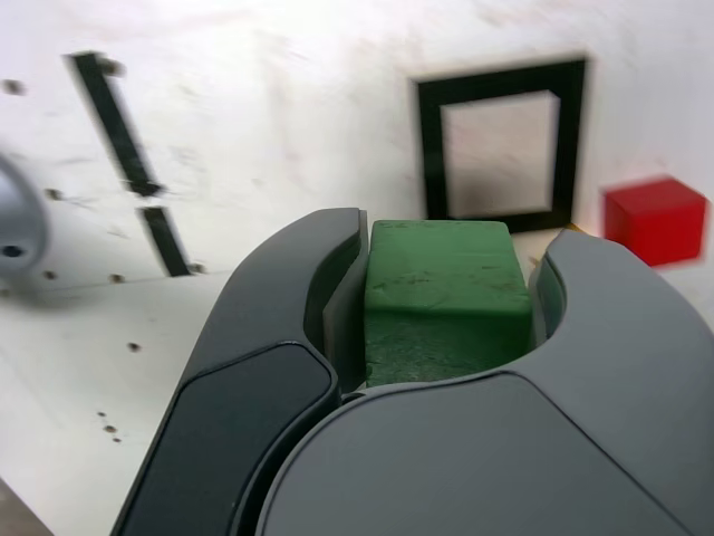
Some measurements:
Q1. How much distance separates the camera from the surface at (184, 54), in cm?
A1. 24.1 cm.

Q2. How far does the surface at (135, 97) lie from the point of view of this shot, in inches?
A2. 10.0 in.

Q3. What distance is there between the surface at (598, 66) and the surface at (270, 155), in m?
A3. 0.191 m.

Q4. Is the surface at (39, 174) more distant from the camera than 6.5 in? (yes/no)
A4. Yes.

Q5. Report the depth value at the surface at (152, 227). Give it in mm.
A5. 298 mm.

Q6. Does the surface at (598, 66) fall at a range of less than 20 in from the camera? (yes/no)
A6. Yes.

